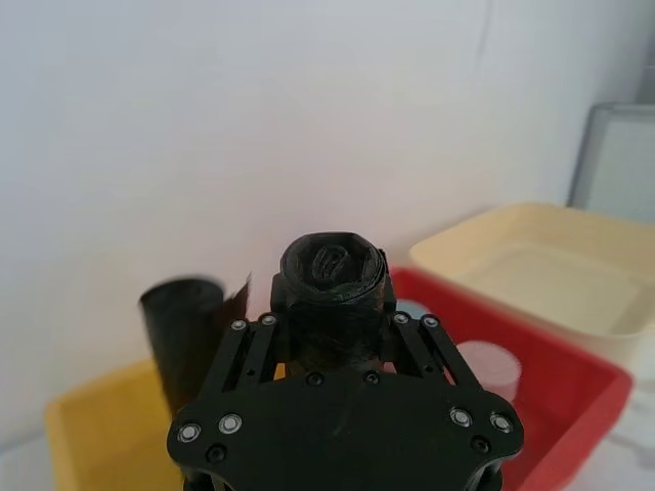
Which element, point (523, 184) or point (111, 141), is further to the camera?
point (523, 184)

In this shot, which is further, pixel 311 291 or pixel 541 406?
pixel 541 406

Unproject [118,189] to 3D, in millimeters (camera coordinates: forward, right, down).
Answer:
(316, -165, -48)

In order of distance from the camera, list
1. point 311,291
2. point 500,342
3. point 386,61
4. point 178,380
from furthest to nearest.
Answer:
1. point 386,61
2. point 500,342
3. point 178,380
4. point 311,291

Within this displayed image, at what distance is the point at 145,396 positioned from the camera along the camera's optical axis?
1.016 ft

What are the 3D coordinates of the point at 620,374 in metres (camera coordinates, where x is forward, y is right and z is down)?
(0.304, 0.223, 0.095)

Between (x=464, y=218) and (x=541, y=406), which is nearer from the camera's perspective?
(x=541, y=406)

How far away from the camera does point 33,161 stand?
0.908ft

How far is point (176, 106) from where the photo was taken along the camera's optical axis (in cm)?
32.3

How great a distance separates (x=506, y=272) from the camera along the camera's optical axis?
60.1 centimetres

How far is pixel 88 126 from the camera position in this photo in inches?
11.42

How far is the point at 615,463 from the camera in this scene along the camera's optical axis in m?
0.313

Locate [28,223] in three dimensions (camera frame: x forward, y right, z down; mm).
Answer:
(287, -215, -19)

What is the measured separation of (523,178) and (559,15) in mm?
263

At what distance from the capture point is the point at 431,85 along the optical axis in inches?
19.82

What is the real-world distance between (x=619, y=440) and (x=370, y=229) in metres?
0.322

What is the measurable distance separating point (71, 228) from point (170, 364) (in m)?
0.157

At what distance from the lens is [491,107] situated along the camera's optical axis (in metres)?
0.603

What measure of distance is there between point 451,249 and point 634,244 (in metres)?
0.267

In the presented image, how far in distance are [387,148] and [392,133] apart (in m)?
0.019

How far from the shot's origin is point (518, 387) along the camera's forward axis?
373mm

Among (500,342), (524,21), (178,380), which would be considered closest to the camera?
(178,380)

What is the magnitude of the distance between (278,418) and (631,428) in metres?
0.381
